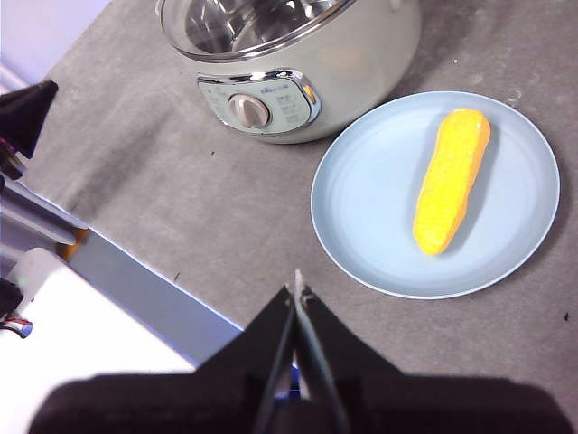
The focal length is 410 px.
the plate est. width (cm): 19.7
depth reading for the plate (cm): 37.4
